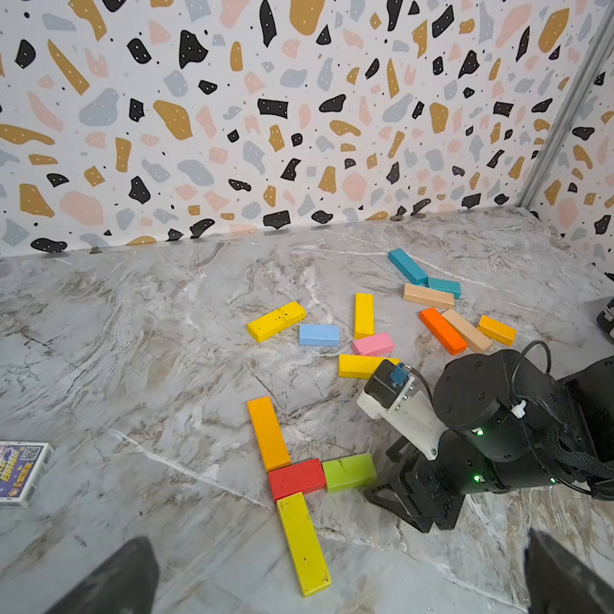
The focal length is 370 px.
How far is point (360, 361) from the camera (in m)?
0.53
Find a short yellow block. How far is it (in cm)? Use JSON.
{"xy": [354, 365], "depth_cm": 52.4}
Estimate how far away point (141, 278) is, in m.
0.60
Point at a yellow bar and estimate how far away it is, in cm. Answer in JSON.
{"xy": [262, 413], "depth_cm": 46.0}
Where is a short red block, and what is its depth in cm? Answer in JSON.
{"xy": [302, 477], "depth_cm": 41.6}
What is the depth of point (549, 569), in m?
0.08
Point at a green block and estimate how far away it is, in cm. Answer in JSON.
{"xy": [350, 471], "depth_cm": 42.8}
